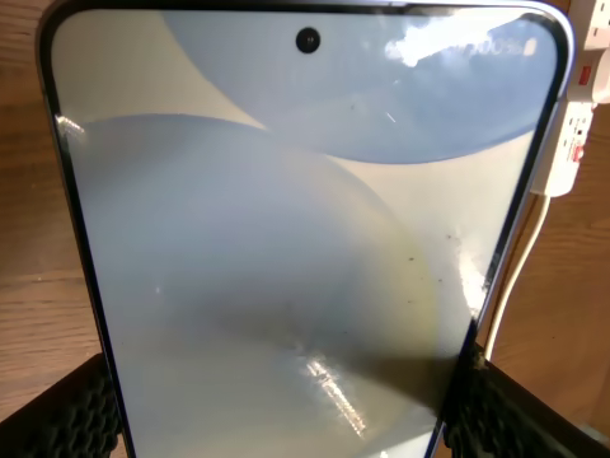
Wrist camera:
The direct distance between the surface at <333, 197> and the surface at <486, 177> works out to 2.4 cm.
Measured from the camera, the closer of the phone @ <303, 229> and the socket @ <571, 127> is the phone.
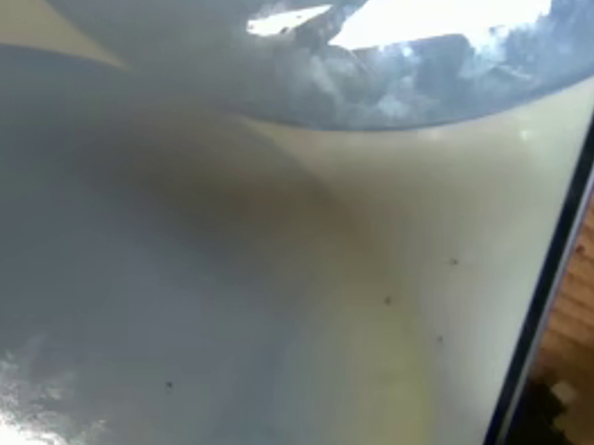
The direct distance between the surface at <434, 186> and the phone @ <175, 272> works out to 2.5 cm.
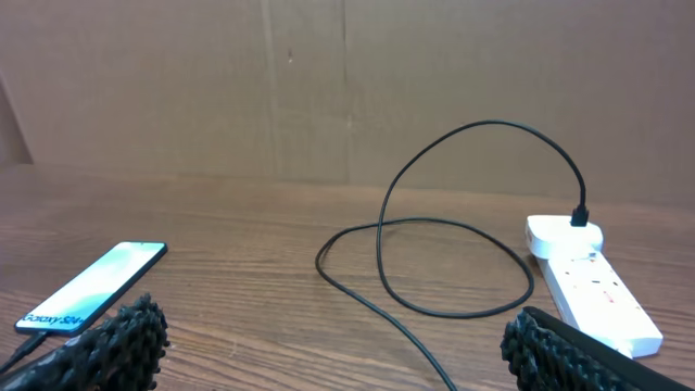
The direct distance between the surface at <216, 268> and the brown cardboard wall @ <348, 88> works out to 36.0 cm.
